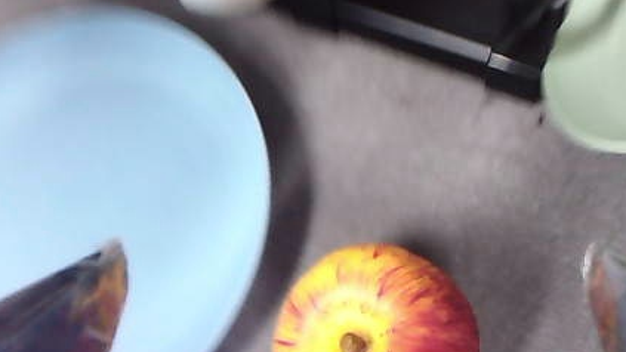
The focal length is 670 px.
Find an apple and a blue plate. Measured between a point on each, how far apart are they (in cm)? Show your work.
Apple: at (376, 349), depth ≈ 21.0 cm
Blue plate: at (98, 124), depth ≈ 32.8 cm
Gap in the image plane ≈ 15.2 cm
Depth gap = 32.8 - 21.0 = 11.8 cm
Distance = sqrt(gap in the image plane^2 + depth gap^2) = sqrt(15.2^2 + 11.8^2) = 19.2 cm
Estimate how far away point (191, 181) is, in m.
0.308
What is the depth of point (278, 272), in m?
0.292
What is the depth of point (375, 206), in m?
0.294
